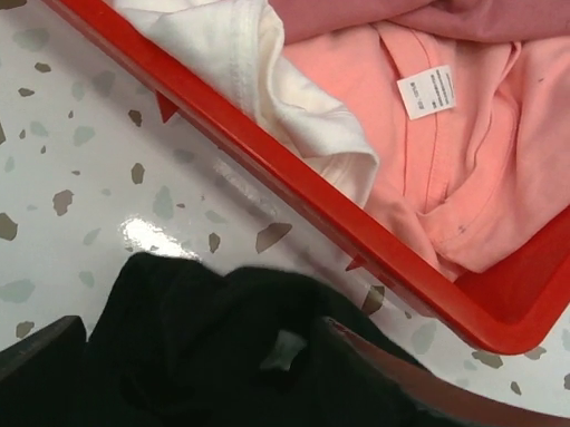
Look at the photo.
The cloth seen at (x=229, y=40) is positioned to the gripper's right.
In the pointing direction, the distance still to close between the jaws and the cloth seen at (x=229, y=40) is 11.0 centimetres.
